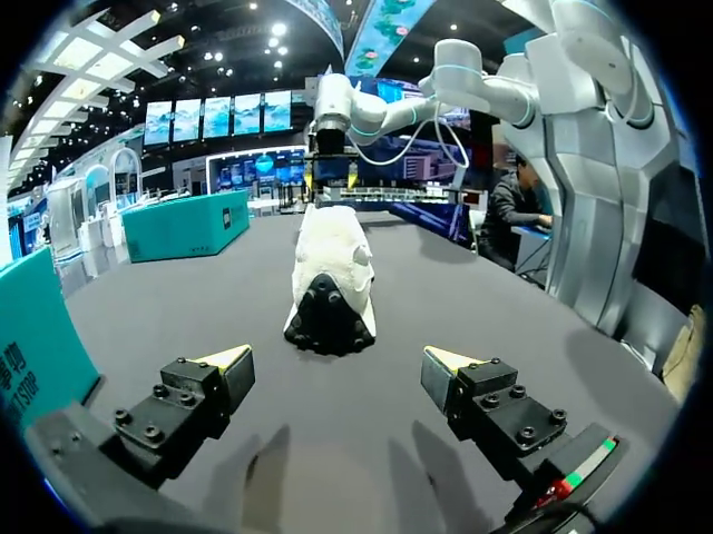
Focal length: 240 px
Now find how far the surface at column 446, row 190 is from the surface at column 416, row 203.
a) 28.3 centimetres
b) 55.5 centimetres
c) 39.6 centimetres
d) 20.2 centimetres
c

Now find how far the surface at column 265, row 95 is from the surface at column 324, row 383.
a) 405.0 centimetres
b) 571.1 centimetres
b

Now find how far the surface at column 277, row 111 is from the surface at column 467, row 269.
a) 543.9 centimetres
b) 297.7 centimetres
a

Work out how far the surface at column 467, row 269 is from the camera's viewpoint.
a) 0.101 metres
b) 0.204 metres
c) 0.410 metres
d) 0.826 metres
c

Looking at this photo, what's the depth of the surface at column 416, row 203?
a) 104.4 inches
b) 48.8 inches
a

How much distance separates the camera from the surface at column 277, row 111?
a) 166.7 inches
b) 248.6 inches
a

